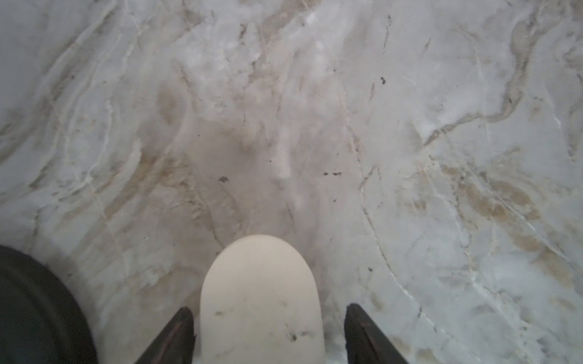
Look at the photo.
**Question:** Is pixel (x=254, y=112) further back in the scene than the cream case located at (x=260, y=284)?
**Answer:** yes

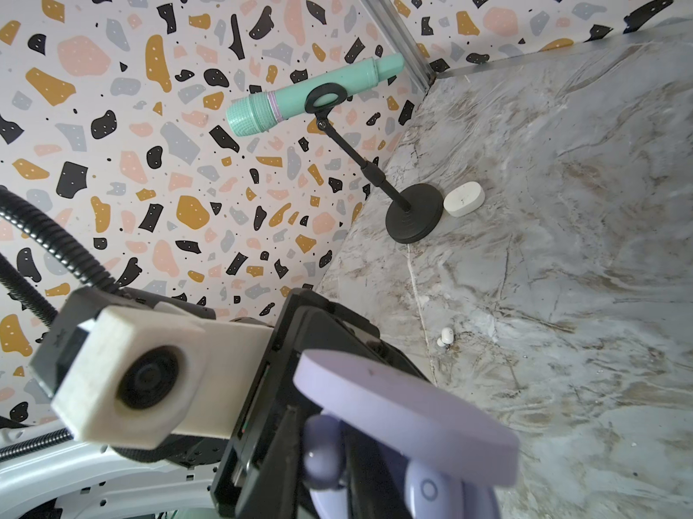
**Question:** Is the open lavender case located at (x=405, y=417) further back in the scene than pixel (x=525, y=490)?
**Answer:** no

